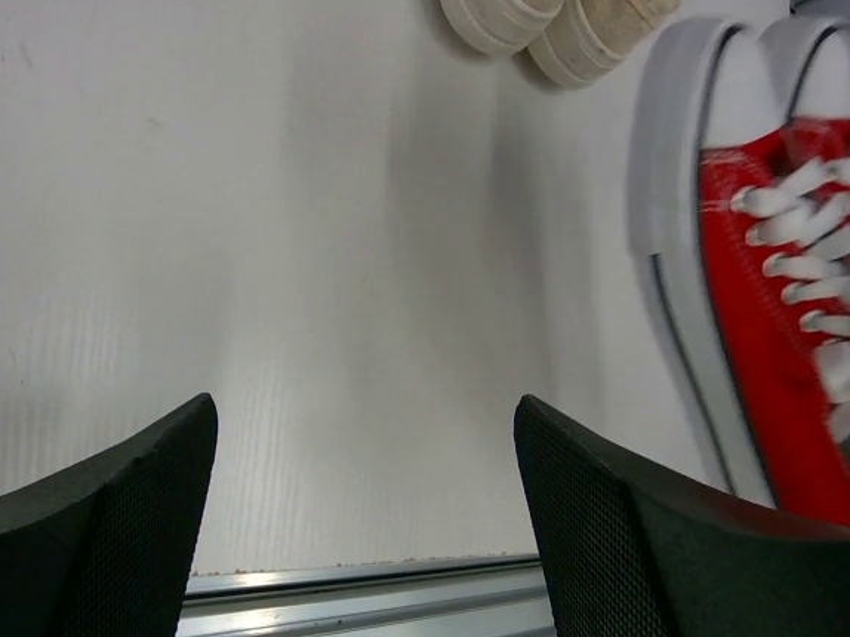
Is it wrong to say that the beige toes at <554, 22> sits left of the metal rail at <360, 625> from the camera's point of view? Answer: yes
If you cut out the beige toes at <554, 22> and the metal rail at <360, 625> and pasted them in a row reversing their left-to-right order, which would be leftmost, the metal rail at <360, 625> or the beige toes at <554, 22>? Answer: the beige toes
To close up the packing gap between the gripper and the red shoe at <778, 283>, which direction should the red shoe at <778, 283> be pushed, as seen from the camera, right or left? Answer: left
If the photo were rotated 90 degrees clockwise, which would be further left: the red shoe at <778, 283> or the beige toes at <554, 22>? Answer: the red shoe
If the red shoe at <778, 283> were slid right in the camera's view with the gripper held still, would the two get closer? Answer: no
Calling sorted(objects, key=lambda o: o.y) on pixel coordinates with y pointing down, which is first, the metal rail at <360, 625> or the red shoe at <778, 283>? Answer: the red shoe
